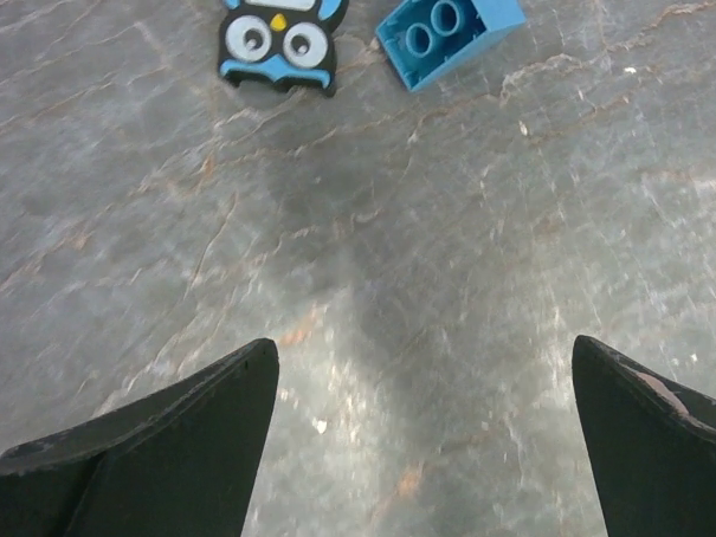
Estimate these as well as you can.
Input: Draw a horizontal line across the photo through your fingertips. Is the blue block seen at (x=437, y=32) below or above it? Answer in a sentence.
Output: The blue block seen at (x=437, y=32) appears above the fingertips in the photo.
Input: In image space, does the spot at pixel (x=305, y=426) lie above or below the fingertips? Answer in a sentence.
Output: The spot at pixel (x=305, y=426) appears below the fingertips in the image.
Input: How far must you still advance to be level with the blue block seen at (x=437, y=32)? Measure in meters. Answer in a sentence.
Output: The along-axis distance from the fingertips to the blue block seen at (x=437, y=32) works out to 0.138 meters.
